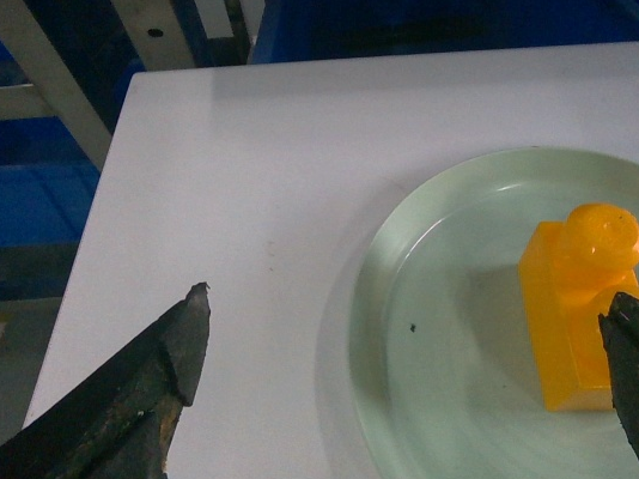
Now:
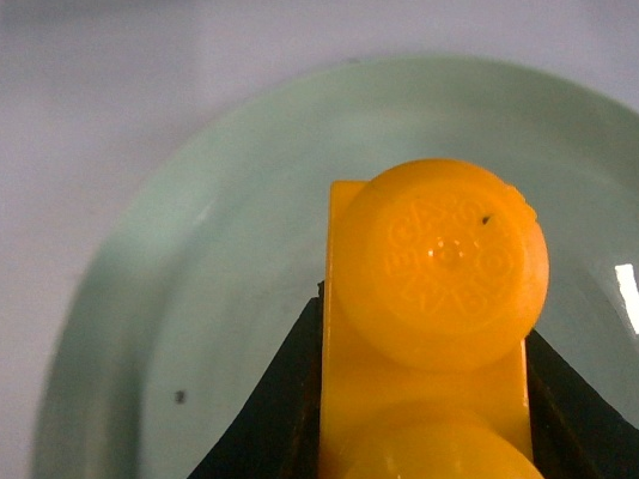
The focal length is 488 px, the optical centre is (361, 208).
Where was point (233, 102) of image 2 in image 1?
[361, 154]
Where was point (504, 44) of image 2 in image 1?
[535, 132]
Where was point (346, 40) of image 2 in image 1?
[433, 122]
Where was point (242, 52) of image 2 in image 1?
[365, 125]
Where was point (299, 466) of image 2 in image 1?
on the gripper
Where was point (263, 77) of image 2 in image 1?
[380, 140]
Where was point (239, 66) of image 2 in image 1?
[364, 133]
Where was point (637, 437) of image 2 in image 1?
on the gripper
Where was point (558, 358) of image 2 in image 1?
on the gripper
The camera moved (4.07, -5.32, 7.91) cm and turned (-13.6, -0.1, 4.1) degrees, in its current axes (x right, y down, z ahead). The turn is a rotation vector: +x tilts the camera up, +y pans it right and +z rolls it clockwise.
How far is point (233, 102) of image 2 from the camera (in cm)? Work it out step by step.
Match in image 1: (361, 154)
Lens distortion: small
With the camera's turn undone = (361, 154) rotated by (13.6, 0.1, -4.1) degrees = (353, 31)
Parallax in x = 353 − 233 = 120 px
Pixels from centre = 353 − 361 = -8 px
Depth = (focal length × move right − pixels from centre × move ahead) / parallax = (488 × 4.07 − (-8) × 7.91) / 120 = (1986.16 − (-63.28)) / 120 = 2049.44 / 120 = 17.1 cm
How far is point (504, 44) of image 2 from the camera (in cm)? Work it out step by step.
Match in image 1: (535, 132)
Lens distortion: small
With the camera's turn undone = (535, 132) rotated by (13.6, 0.1, -4.1) degrees = (538, -7)
Parallax in y = -7 − 44 = -51 px
Pixels from centre = -7 − 208 = -215 px
Depth = (focal length × move down − pixels from centre × move ahead) / parallax = (488 × (-5.32) − (-215) × 7.91) / (-51) = (-2596.16 − (-1700.65)) / (-51) = -895.51 / (-51) = 17.6 cm
